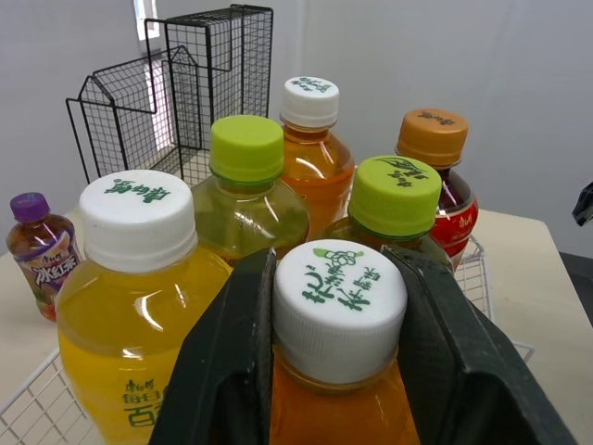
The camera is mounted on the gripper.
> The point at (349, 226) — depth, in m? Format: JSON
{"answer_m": 0.132}
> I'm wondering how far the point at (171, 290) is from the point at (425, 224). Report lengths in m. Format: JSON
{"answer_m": 0.084}
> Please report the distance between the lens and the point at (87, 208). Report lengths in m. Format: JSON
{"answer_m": 0.096}
